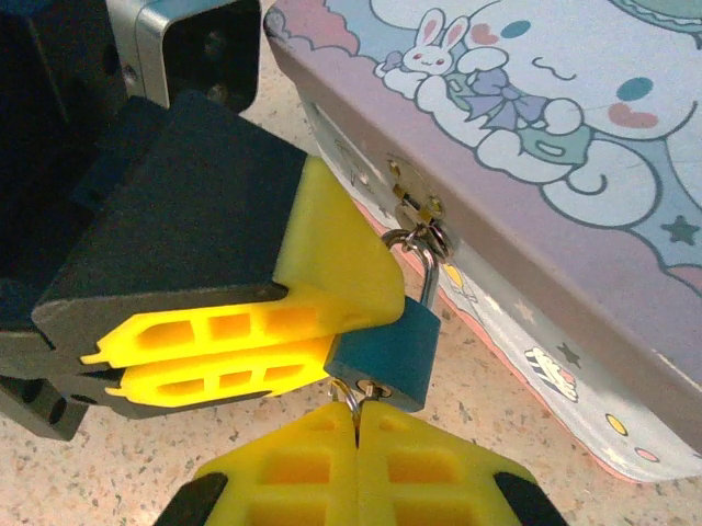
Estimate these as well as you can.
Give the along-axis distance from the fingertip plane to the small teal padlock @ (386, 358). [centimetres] Approximately 0.9 cm
